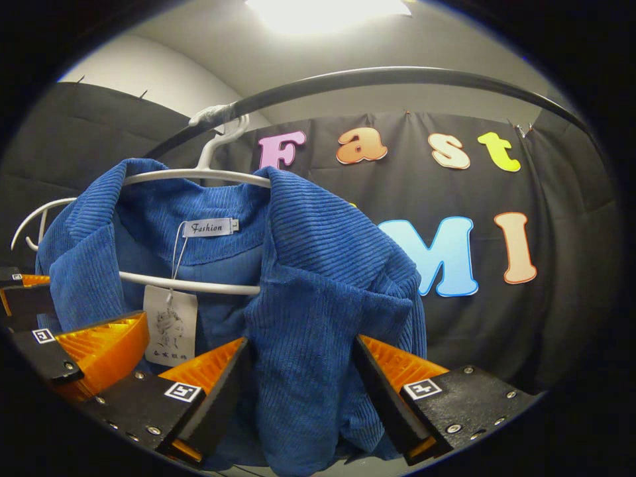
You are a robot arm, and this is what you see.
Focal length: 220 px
Of point <179, 132> and point <389, 285>, the camera is farther from point <179, 132>.
Of the jacket at pixel <314, 265> and point <478, 262>, the one nearer the lens is the jacket at pixel <314, 265>.
Checking the paper tag at pixel <169, 326> against point <195, 202>, the farther from the camera turns out to be point <195, 202>.
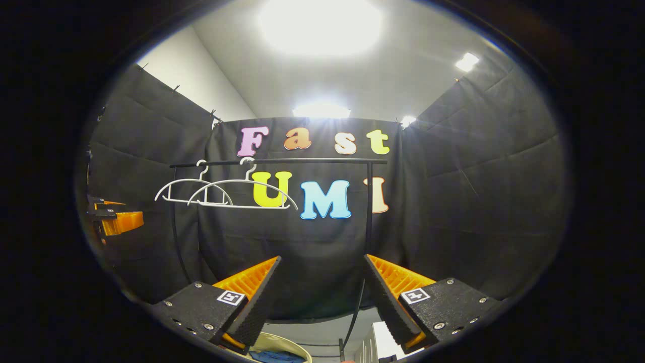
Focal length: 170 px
Of point <332, 191> and the black rail at pixel <312, 160>, the camera is farther from point <332, 191>.
Of point <404, 127> and point <344, 274>, the one nearer the lens is point <344, 274>.
Checking point <228, 133> against point <243, 92>, the farther from the camera turns out to be point <243, 92>.
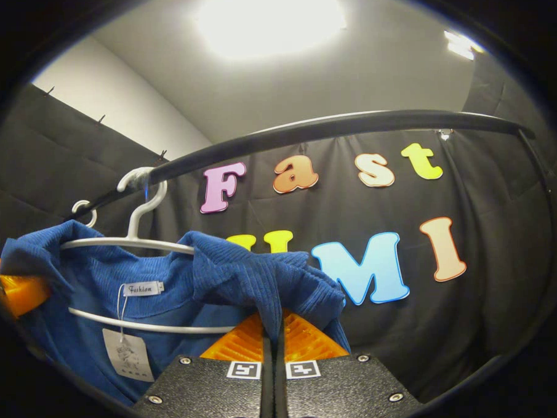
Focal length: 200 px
Of point <360, 233> and the black rail at pixel <340, 124>, the camera is farther from point <360, 233>.
Of point <301, 299> and point <370, 207>, the one nearer the lens is point <301, 299>.
Checking point <151, 314> against point <132, 277>, the farther from the camera turns out to be point <132, 277>.
